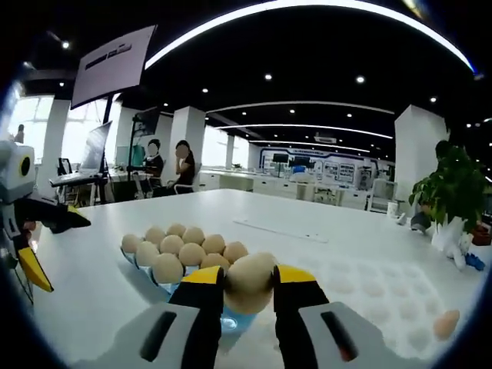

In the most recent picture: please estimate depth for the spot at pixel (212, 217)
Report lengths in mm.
I'd estimate 535 millimetres.
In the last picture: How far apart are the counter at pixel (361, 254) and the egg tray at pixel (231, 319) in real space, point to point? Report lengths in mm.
About 358 millimetres.
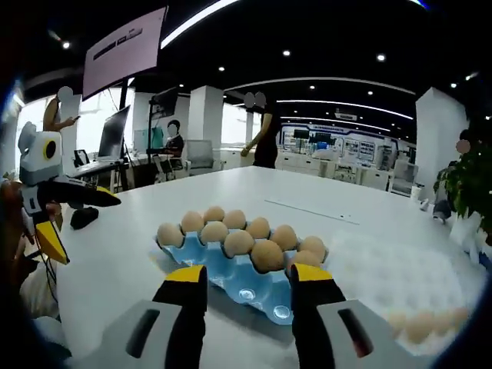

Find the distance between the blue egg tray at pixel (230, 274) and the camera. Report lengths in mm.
Estimated at 175 millimetres.
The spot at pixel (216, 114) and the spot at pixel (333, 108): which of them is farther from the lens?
The spot at pixel (333, 108), I'd say.
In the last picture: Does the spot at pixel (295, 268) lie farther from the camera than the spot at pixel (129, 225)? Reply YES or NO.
NO.
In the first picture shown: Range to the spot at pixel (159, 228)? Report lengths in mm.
Roughly 265 millimetres.
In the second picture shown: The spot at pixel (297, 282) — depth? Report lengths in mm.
Its depth is about 80 millimetres.
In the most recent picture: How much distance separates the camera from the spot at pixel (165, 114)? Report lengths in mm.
About 1519 millimetres.
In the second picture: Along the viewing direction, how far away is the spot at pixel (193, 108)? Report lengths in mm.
About 4174 millimetres.
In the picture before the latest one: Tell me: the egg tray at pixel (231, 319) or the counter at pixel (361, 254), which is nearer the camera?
The egg tray is closer.
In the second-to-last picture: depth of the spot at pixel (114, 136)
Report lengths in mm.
It's 3247 millimetres away.
